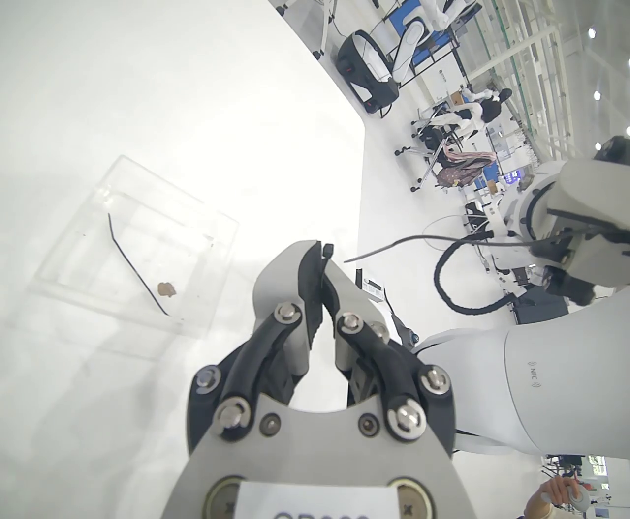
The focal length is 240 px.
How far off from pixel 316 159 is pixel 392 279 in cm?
162.6

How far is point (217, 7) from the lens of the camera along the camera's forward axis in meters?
0.312

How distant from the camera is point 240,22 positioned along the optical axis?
34.1 cm

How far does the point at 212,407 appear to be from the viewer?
6.3 cm

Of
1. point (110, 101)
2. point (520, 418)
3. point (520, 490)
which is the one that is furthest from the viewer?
point (520, 490)

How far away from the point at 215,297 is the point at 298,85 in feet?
1.344

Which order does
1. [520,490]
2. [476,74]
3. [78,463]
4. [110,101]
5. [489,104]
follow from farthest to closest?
[476,74], [489,104], [520,490], [110,101], [78,463]

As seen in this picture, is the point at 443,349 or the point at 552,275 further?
the point at 443,349

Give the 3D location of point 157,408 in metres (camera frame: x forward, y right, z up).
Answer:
(0.161, -0.118, -0.107)

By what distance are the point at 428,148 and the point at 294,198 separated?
359.7cm

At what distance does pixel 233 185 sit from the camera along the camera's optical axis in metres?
0.260

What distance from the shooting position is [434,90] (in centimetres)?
477.8

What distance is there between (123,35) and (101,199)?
0.589 ft

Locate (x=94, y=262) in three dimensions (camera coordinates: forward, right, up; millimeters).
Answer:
(156, -159, -2)

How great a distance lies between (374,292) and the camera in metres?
1.394

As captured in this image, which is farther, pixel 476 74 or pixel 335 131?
pixel 476 74

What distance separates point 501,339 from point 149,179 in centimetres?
55.2

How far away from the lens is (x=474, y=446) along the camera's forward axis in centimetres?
40.6

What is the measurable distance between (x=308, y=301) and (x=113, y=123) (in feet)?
0.755

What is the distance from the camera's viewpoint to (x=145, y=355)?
165 mm

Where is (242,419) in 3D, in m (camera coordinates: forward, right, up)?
(0.059, -0.020, -0.042)

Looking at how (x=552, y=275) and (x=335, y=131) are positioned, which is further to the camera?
(x=335, y=131)

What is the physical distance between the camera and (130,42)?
209 mm
